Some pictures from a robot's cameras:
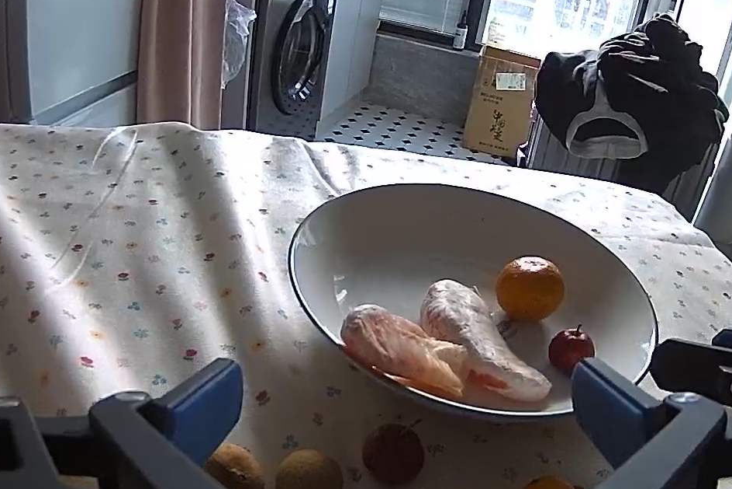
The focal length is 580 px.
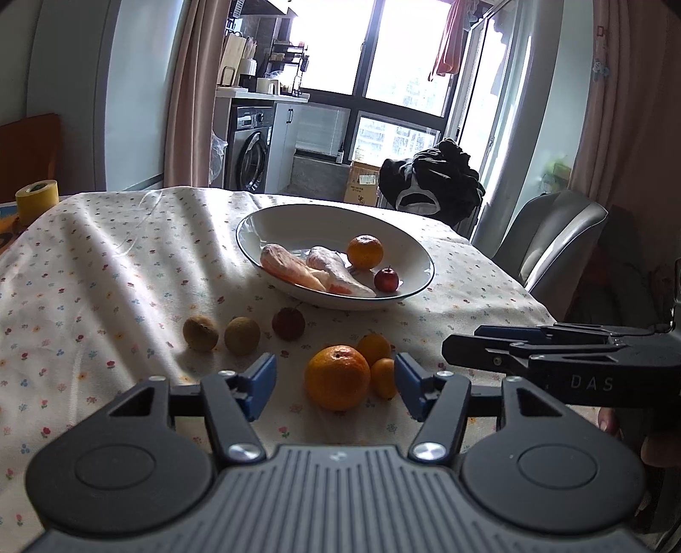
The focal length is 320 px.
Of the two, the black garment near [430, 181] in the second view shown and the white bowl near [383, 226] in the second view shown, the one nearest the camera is the white bowl.
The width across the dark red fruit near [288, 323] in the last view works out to 2.6 centimeters.
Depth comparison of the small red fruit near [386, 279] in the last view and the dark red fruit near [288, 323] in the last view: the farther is the small red fruit.
